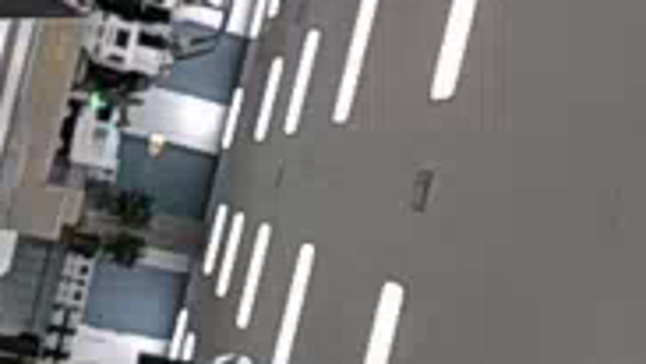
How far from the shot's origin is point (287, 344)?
21.032 feet

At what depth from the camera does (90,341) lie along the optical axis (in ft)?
34.954

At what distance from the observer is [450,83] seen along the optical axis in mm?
4316

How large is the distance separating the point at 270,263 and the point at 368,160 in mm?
2657

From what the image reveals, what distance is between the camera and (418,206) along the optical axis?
4339mm

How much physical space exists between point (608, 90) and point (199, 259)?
8.905 metres

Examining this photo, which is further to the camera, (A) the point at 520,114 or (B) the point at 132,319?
(B) the point at 132,319

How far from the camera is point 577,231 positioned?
2782 millimetres

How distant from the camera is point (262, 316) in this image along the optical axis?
748.9 cm

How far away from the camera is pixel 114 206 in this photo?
1070.4 cm

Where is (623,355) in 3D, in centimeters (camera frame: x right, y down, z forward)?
(96.0, 55.4, 237.4)

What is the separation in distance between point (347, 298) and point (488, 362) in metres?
2.060

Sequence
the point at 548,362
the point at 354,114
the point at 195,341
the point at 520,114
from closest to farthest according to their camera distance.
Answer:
1. the point at 548,362
2. the point at 520,114
3. the point at 354,114
4. the point at 195,341

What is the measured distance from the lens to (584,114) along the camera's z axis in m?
2.925

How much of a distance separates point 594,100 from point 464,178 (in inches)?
41.12

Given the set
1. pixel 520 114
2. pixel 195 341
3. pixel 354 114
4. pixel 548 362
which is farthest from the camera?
pixel 195 341

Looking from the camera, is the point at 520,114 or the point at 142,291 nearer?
the point at 520,114

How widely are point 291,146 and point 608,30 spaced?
17.693 ft

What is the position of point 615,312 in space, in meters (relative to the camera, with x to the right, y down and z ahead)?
(0.970, 0.433, 2.464)

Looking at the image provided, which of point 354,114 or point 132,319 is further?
point 132,319

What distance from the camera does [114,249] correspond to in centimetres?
1069.9

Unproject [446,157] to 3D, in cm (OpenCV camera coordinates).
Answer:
(67.5, -13.2, 413.6)

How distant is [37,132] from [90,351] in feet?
16.735
